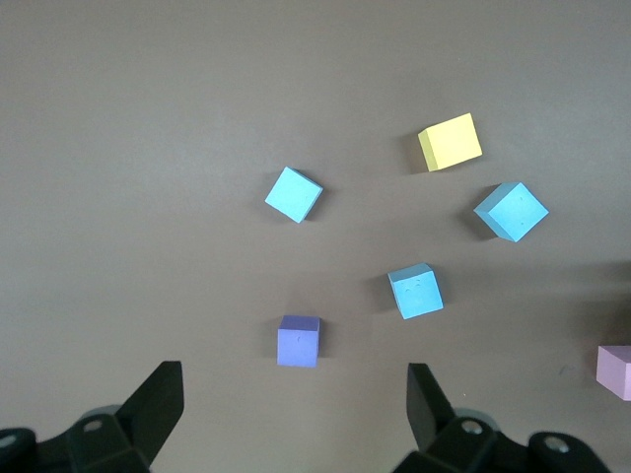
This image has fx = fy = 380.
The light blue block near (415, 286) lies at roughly 55.7 cm from the camera.
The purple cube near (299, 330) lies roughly 42.3 cm from the fingertips.
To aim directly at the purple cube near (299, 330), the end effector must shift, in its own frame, down.
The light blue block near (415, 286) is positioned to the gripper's right.
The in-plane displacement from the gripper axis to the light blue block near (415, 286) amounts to 15.1 cm right and 3.9 cm down.
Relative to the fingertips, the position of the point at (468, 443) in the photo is lower.
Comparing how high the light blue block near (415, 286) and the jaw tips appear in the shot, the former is higher.
